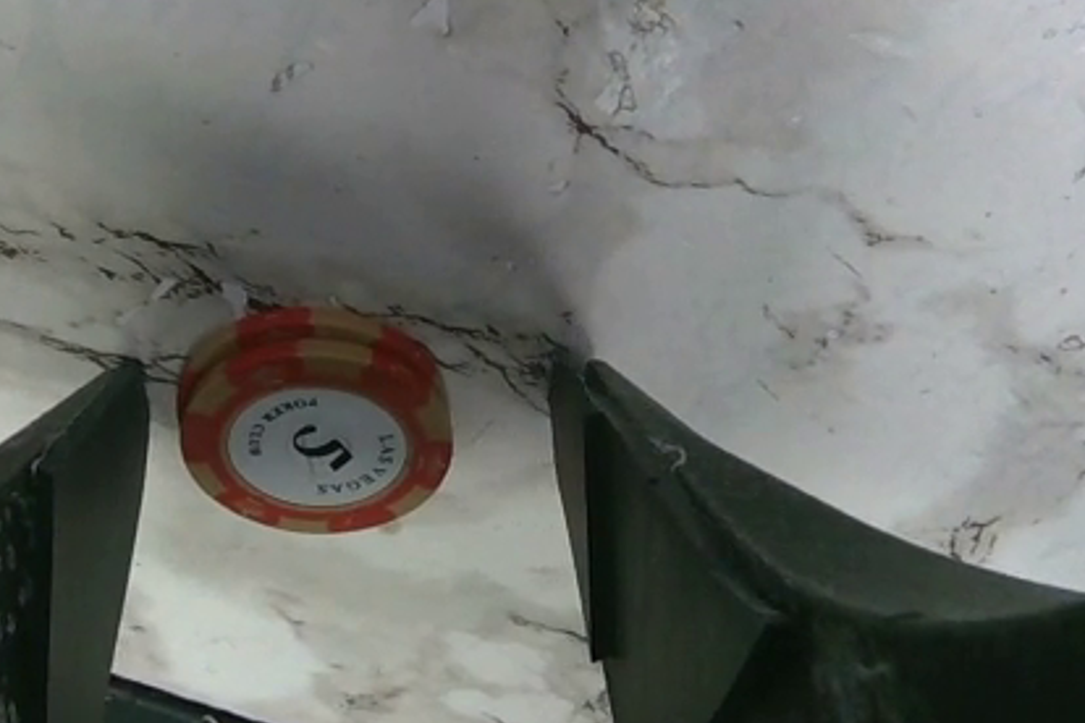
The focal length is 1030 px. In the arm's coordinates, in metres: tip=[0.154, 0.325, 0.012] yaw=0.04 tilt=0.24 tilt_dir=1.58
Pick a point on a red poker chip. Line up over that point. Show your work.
Red poker chip: at (313, 415)
Where the gripper would land: (366, 385)
Gap right in the image ≈ -0.007 m
Gap up in the image ≈ 0.002 m
Image right, in the arm's axes = (cos(yaw), sin(yaw)) = (cos(0.04), sin(0.04)) = (0.999, 0.040)
Image up, in the arm's axes = (-sin(yaw), cos(yaw)) = (-0.040, 0.999)
Move = gap right · image right + gap up · image up = -0.007 · (0.999, 0.040) + 0.002 · (-0.040, 0.999) = (-0.007, 0.002) m
Target = tip + move = (0.154, 0.325) + (-0.007, 0.002) = (0.147, 0.327) m
Length of the move = √((-0.007)² + 0.002²) = 0.007 m
Lined up to begin with (within 0.02 m)? 0.007 < 0.02, so yes
